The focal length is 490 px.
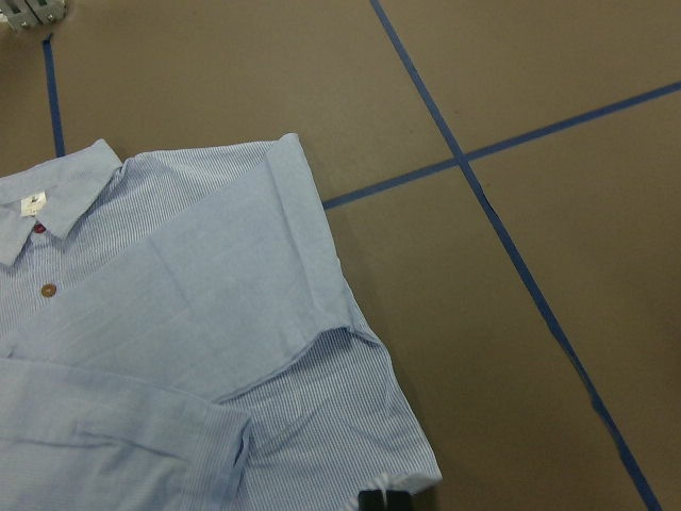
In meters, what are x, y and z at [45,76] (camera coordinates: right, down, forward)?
(-0.350, -0.210, 0.579)

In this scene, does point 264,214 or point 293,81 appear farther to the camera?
point 293,81

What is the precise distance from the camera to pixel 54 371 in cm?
42.3

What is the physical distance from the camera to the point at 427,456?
0.386 m

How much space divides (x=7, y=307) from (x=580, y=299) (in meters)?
0.518

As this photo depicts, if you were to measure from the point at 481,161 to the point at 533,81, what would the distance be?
12.5 cm

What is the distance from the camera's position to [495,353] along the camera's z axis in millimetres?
420

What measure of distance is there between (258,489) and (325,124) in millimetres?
359

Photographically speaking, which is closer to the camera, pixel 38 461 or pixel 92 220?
pixel 38 461

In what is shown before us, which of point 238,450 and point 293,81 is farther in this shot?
point 293,81

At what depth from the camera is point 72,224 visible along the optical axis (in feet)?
1.580

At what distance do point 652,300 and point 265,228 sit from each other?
0.356 meters

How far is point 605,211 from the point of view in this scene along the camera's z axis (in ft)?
1.544

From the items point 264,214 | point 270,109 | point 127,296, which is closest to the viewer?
point 127,296

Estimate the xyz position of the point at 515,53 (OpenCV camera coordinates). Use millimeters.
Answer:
(198, -228, 560)

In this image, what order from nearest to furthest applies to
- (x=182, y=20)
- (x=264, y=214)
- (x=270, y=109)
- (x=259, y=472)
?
(x=259, y=472) < (x=264, y=214) < (x=270, y=109) < (x=182, y=20)

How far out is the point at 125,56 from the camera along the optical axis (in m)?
0.586

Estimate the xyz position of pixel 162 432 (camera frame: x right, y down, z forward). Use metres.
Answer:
(-0.147, 0.147, 0.403)

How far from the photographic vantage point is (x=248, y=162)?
50.7 cm

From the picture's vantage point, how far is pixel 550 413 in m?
0.398

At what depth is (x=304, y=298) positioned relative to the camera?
44.8 centimetres

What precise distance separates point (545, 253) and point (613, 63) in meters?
0.259

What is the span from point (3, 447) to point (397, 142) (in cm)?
45.0
